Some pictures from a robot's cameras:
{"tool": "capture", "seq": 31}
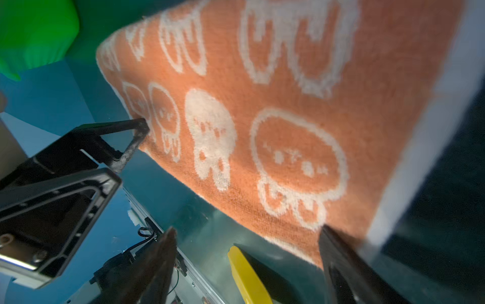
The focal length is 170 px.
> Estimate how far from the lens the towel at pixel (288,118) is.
8.1 centimetres
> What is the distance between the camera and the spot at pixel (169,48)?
10.6 centimetres
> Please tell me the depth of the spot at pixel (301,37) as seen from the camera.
6.3 centimetres
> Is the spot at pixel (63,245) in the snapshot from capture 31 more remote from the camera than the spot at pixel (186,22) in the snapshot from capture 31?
yes
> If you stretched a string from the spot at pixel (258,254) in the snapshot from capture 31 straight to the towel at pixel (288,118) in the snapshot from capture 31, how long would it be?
14.0 centimetres
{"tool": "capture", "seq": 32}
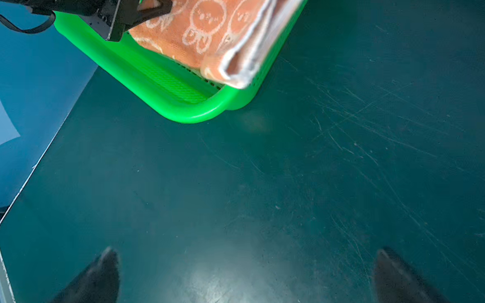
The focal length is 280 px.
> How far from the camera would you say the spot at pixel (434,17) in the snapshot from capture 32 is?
26.0 centimetres
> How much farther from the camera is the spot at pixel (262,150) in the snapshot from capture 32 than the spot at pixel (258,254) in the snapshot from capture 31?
15.5 centimetres
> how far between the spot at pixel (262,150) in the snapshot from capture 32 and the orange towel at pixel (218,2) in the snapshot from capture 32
16.4 centimetres
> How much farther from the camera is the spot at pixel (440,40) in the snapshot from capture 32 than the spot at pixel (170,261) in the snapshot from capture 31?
16.5 centimetres
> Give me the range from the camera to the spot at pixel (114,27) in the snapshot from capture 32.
23.2 centimetres
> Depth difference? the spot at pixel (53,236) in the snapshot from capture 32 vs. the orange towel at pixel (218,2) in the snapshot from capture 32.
16.2 centimetres
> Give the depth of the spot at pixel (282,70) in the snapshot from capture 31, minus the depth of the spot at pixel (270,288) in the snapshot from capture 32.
-22.3 centimetres
